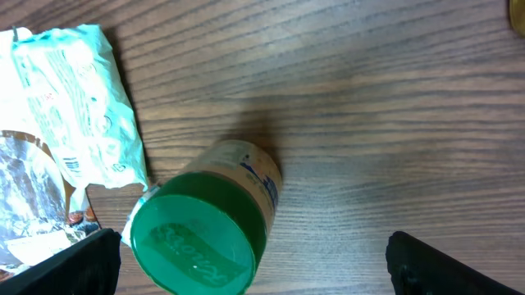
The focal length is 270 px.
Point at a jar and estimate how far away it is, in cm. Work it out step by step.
Position in the image: (205, 229)
Endpoints: (151, 195), (267, 239)
Apparent size = sqrt((267 - 151)^2 + (239 - 195)^2) = 124 px
Physical size: about 6.1 cm
Depth = focal length * physical size / apparent size = 270 * 6.1 / 124 = 13.3 cm
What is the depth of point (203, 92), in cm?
18.8
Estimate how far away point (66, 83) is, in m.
0.18
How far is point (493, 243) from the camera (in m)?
0.18
